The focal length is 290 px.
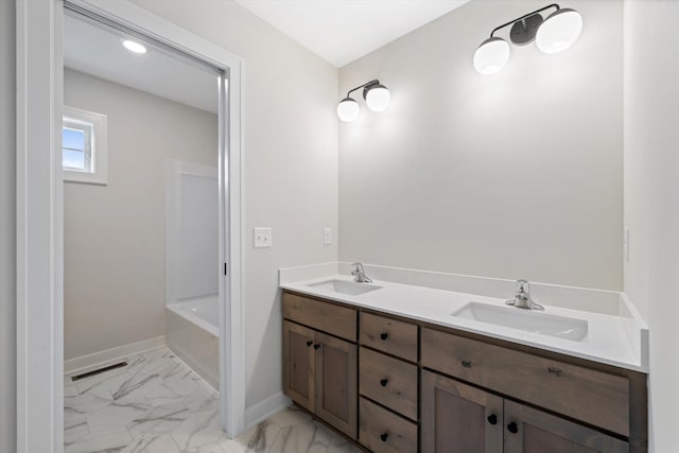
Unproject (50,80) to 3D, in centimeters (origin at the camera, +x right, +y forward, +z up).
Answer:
(-108, 108, 55)

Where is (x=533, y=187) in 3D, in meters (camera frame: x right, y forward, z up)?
(0.97, 1.44, 0.20)

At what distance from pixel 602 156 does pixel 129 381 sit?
3.30 m

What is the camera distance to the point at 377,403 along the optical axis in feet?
4.55

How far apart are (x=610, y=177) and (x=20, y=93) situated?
7.65 ft

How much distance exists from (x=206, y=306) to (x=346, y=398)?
212 centimetres

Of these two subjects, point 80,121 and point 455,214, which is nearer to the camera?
point 455,214

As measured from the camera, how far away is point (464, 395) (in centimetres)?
111

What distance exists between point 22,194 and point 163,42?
900 millimetres

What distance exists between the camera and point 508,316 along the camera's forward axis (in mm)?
1365

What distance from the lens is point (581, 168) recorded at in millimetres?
1307

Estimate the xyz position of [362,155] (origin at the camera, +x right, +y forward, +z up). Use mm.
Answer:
(171, 2148, 532)

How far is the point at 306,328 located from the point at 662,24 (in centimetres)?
180

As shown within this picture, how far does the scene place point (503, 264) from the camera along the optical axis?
1521 mm

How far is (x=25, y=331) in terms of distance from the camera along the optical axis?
1.03 m

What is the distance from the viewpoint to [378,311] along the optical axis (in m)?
1.39

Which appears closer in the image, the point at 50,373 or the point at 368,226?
the point at 50,373

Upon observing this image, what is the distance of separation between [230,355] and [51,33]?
5.37 ft

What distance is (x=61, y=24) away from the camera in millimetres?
1128

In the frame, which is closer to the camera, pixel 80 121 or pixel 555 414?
pixel 555 414

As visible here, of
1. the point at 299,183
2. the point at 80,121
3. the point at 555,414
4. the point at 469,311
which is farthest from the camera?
the point at 80,121

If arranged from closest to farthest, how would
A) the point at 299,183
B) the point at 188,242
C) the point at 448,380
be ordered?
the point at 448,380, the point at 299,183, the point at 188,242

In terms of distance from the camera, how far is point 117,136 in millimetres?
2586
